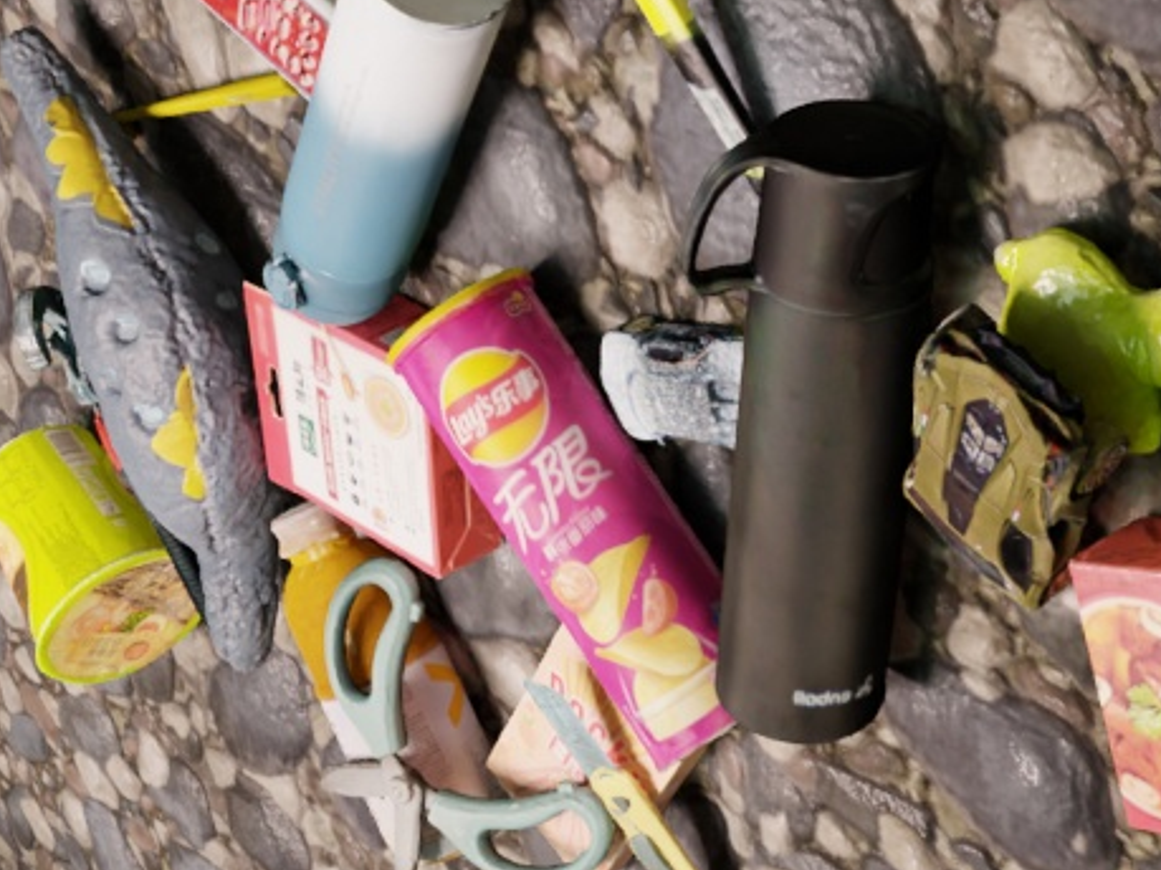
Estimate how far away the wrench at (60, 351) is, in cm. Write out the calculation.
Edges: (34, 287), (202, 620)
True span across the line of sight ≈ 19.8 cm
Apparent span = √((202 - 34)² + (620 - 287)²) = 373 px
Focal length ≈ 2320 px
Distance = focal length × true span / apparent span = 2320 × 19.8 / 373 = 123.2 cm
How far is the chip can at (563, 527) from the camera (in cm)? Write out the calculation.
Edges: (448, 300), (726, 731)
True span across the line of sight ≈ 21.5 cm
Apparent span = √((726 - 448)² + (731 - 300)²) = 513 px
Distance = focal length × true span / apparent span = 2320 × 21.5 / 513 = 97.2 cm
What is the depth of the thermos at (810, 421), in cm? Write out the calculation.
Edges: (818, 103), (781, 742)
True span across the line of sight ≈ 23.3 cm
Apparent span = √((818 - 781)² + (742 - 103)²) = 640 px
Distance = focal length × true span / apparent span = 2320 × 23.3 / 640 = 84.5 cm
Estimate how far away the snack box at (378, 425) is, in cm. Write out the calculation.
Edges: (247, 286), (496, 549)
True span across the line of sight ≈ 17.0 cm
Apparent span = √((496 - 247)² + (549 - 286)²) = 362 px
Distance = focal length × true span / apparent span = 2320 × 17.0 / 362 = 109.0 cm
